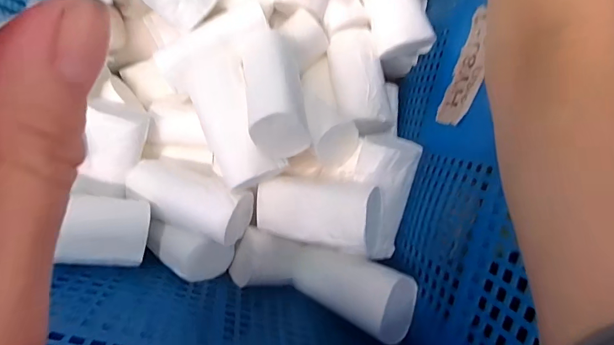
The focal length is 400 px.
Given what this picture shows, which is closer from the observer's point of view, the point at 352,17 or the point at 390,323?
the point at 390,323

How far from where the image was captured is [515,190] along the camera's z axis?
0.693ft

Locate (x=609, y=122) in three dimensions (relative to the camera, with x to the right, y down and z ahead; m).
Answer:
(0.143, -0.024, 0.192)

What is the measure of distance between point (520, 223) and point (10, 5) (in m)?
0.583

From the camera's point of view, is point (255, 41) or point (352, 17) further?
point (352, 17)

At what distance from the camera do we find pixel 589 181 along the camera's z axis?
19.3 cm

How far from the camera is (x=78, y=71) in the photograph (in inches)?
2.43

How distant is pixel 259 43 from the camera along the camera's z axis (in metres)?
0.422

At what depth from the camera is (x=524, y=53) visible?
0.216 m

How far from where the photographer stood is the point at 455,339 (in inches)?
13.50

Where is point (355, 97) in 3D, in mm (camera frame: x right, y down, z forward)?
(58, -91, 481)

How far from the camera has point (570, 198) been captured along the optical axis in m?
0.196

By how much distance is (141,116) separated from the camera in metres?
0.418

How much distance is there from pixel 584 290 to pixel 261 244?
12.31 inches

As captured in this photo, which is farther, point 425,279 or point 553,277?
point 425,279

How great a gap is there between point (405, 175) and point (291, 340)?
197 mm

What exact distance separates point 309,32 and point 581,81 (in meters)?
0.344

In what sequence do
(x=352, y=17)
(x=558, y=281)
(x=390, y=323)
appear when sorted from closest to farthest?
(x=558, y=281) → (x=390, y=323) → (x=352, y=17)

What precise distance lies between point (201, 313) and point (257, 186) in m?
0.139

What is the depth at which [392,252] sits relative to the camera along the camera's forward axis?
0.463 m

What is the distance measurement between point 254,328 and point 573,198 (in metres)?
0.287

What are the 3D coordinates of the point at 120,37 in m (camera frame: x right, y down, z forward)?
(-0.240, -0.173, 0.500)

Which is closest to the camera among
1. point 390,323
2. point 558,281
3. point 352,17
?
point 558,281
